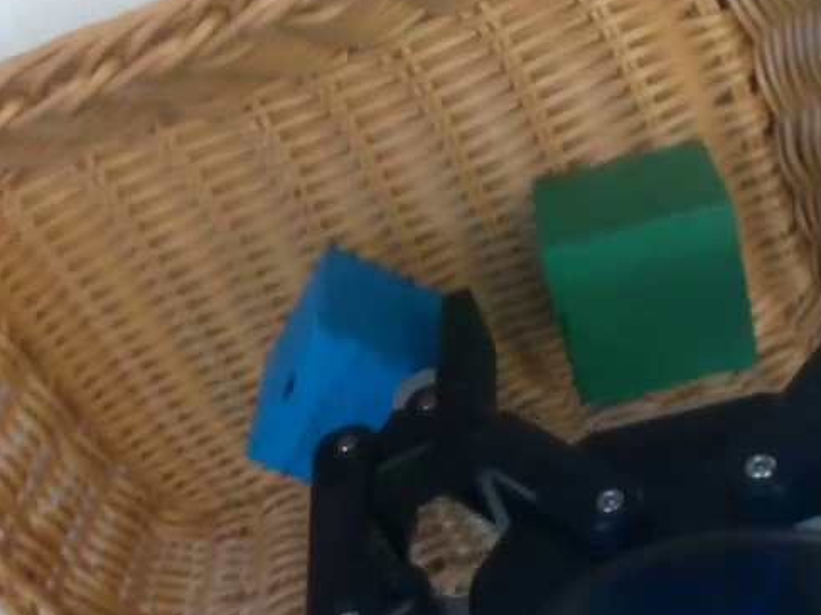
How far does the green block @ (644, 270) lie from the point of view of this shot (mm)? 260 mm
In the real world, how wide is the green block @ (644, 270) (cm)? 4.9 cm
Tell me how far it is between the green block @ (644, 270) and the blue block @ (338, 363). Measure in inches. 3.3 in
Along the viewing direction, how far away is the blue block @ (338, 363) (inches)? 10.7 in
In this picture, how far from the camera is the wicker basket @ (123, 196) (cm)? 30.4 cm
